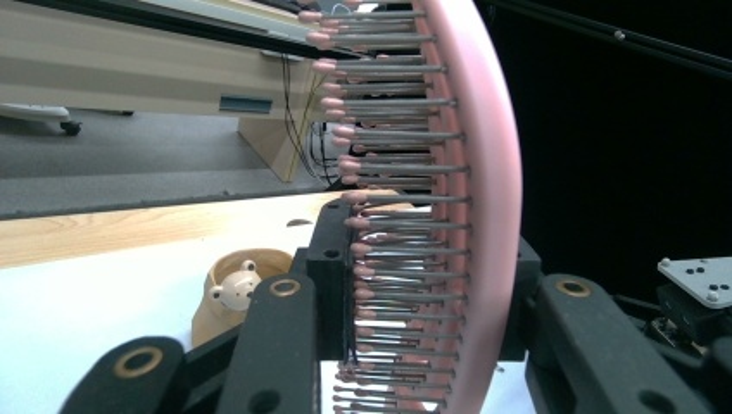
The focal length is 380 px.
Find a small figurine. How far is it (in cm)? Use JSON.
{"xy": [232, 292], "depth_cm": 24.4}
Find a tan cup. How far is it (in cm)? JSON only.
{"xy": [214, 318], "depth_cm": 26.9}
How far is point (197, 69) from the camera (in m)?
1.305
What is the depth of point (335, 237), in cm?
8.9
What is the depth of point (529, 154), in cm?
128.2
